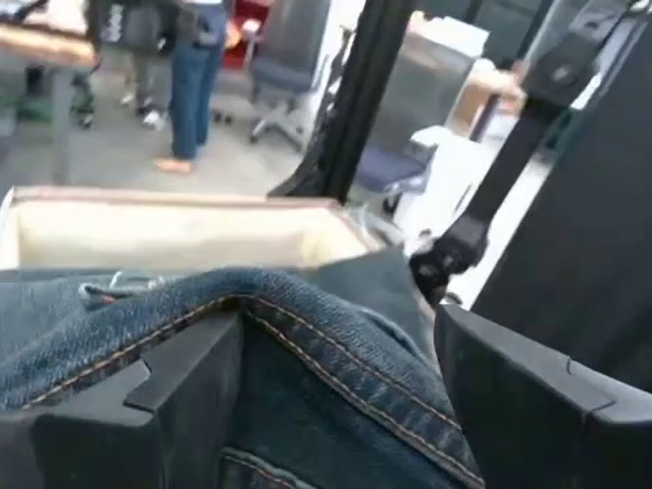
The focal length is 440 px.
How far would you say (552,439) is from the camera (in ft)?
0.216

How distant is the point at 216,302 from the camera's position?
98 mm

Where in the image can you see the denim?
(269, 302)

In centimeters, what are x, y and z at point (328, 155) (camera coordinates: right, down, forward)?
(0.1, -8.7, 43.3)

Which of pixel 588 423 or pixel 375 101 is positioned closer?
pixel 588 423

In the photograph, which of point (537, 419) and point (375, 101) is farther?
point (375, 101)

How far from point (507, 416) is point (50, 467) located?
0.228 ft

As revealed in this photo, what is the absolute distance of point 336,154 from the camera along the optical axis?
1.406ft

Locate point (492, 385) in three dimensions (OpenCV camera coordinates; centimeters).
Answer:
(3.0, 2.5, 8.1)

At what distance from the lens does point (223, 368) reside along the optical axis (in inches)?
3.17

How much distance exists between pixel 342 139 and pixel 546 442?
37.8 cm

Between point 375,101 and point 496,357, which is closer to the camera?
point 496,357

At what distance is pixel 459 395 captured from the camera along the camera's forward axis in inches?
3.70

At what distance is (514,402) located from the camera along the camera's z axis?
2.93 inches

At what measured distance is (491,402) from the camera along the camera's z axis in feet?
0.268

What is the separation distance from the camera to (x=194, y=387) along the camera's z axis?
0.067 metres

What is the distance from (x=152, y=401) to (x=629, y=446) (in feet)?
0.195

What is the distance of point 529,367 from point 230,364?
0.053 meters
